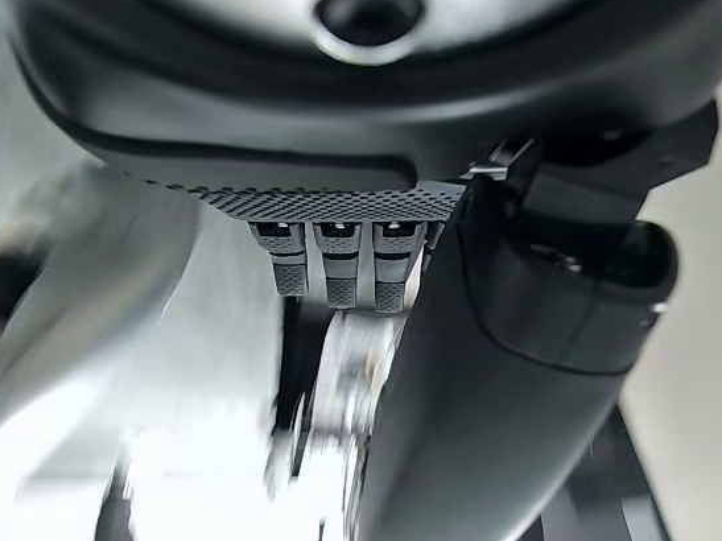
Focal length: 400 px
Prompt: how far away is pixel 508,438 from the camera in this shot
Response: roughly 6.2cm

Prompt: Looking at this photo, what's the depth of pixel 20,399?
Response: roughly 16.1cm

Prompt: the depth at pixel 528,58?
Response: roughly 4.2cm

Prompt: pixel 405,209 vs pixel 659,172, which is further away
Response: pixel 405,209

